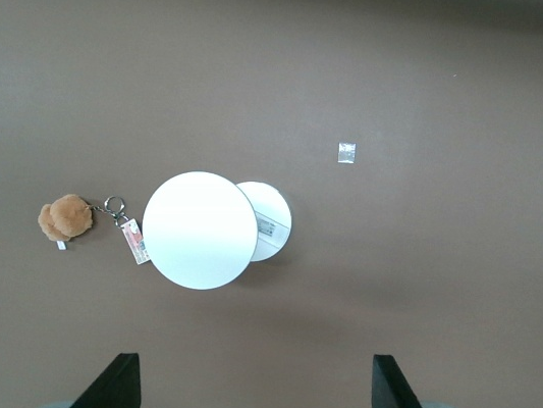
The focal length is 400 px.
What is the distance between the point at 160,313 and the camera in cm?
63.3

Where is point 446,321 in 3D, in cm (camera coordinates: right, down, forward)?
(27.1, 18.2, 59.5)

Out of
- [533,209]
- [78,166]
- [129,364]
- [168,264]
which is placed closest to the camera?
[129,364]

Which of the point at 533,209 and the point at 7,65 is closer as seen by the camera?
the point at 533,209

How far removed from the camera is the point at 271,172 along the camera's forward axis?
23.94 inches

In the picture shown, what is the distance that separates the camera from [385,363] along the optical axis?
0.135 meters

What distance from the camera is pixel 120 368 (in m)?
0.135

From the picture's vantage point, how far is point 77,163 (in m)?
0.633

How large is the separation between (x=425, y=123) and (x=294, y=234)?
0.840 ft

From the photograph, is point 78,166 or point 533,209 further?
point 78,166

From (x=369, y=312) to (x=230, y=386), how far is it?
25.2 cm

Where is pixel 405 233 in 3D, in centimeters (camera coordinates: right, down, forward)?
(20.5, 4.4, 59.5)

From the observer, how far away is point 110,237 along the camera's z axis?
2.080 feet

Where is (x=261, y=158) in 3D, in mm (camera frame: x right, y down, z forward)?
(-15, -69, 608)

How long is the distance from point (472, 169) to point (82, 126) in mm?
605

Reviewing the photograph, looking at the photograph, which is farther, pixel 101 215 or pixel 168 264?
pixel 101 215

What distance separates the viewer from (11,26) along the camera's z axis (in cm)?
63.2

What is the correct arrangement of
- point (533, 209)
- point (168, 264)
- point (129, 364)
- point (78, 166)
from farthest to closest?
1. point (78, 166)
2. point (533, 209)
3. point (168, 264)
4. point (129, 364)

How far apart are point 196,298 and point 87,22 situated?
0.460 metres

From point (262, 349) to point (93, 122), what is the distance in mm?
445

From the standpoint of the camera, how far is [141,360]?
2.097 ft

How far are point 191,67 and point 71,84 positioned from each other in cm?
19.2

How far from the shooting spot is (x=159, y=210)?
0.394 metres
